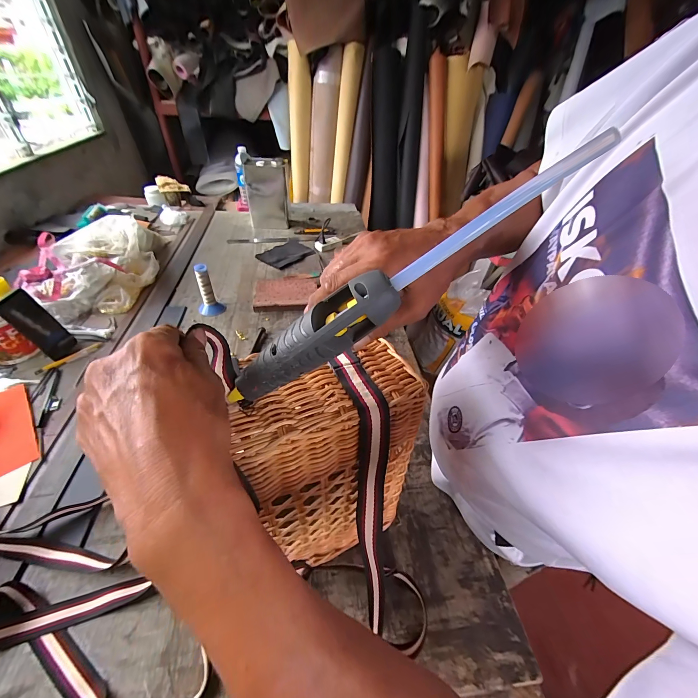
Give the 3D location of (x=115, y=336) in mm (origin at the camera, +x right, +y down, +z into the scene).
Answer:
(-591, -32, 788)

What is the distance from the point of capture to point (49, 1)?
1456 mm

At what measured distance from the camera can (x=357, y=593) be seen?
1.359 feet

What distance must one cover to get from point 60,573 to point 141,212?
4.325ft

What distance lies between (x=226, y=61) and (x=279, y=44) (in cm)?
34.0

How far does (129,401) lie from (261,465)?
120 mm

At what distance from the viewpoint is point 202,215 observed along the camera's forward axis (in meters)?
1.406

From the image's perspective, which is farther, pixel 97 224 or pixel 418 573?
pixel 97 224

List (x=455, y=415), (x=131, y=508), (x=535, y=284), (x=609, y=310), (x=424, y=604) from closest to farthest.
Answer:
(x=131, y=508) → (x=609, y=310) → (x=535, y=284) → (x=455, y=415) → (x=424, y=604)

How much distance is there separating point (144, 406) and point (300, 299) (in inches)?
30.86

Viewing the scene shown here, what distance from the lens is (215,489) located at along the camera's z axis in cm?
14.1

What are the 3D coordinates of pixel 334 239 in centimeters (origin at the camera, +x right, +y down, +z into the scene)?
(-5.9, -44.3, 125.7)

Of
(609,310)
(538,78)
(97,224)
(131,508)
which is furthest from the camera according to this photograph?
(538,78)

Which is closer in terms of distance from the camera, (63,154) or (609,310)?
(609,310)

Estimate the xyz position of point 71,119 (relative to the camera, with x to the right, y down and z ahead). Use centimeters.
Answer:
(-144.7, -119.9, 162.8)

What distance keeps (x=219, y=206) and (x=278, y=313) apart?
0.949 meters

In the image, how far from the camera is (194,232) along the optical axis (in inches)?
51.27

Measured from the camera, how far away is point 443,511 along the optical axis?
1.640ft

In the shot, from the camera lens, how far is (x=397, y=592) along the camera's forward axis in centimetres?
41.4

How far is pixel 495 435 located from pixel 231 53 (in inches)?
102.24

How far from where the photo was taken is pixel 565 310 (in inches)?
9.12

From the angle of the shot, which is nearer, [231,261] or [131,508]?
[131,508]

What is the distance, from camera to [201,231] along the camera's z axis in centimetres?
132.2
